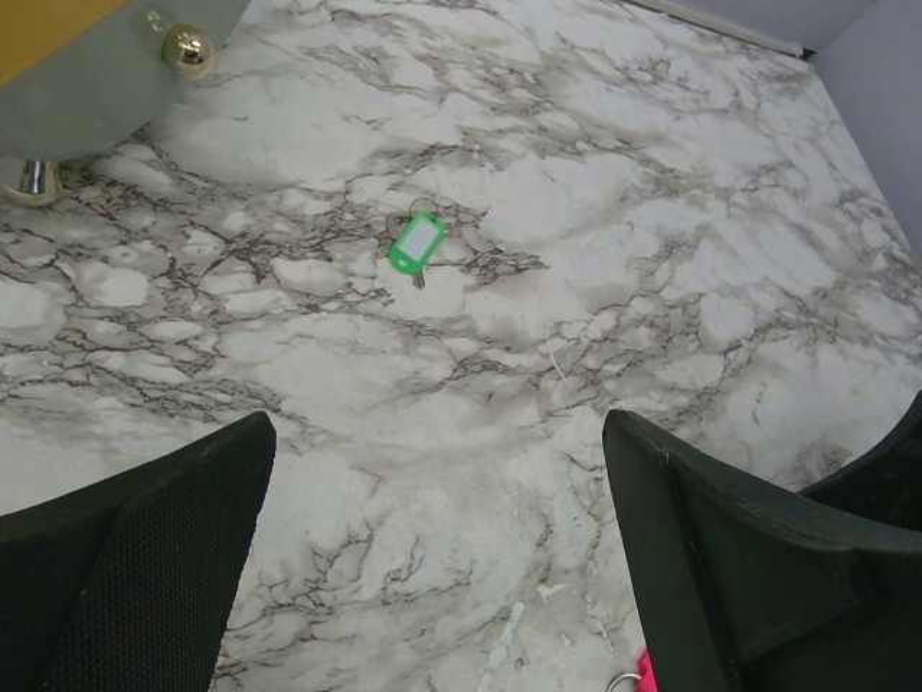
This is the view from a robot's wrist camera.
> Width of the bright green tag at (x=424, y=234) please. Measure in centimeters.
2.1 cm
